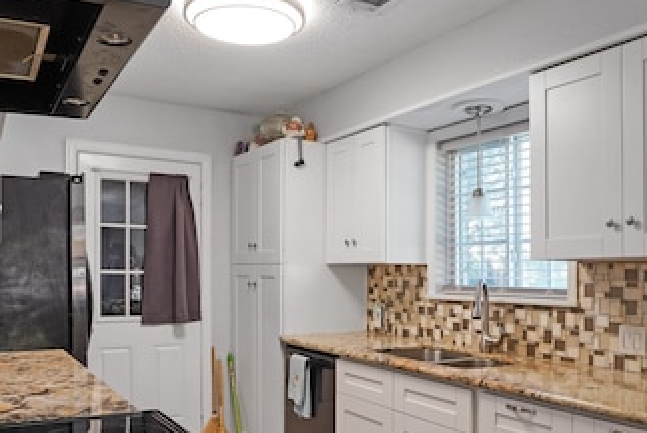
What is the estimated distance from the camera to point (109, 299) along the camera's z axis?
4.28 meters

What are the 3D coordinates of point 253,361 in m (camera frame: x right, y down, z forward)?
(-0.47, 0.98, 4.24)

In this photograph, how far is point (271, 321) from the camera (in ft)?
13.3

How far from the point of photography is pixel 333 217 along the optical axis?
4.04 meters

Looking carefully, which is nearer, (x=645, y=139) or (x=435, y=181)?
(x=645, y=139)

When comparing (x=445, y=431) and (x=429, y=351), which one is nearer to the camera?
(x=445, y=431)

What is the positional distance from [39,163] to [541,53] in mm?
3065

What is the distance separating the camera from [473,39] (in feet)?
9.84

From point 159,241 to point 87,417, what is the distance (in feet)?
9.41

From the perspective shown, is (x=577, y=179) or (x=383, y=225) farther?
(x=383, y=225)

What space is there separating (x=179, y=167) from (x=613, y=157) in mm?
3060

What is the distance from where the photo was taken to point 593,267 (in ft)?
8.90

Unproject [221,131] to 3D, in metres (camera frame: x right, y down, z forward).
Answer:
(-0.73, -0.59, 4.77)

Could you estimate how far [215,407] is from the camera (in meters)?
4.45

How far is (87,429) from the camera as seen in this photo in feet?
4.90

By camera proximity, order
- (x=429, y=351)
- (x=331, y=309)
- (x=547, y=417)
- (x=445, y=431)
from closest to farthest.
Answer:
(x=547, y=417) < (x=445, y=431) < (x=429, y=351) < (x=331, y=309)

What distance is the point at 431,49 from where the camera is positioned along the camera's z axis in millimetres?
3261

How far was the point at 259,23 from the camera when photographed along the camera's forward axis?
285 centimetres

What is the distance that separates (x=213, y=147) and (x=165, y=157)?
0.37 meters

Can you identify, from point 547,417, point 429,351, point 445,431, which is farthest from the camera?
point 429,351

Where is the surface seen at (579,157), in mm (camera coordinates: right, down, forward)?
(989, -221, 2462)

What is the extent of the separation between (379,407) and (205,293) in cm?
196

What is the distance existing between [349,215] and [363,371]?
110 centimetres
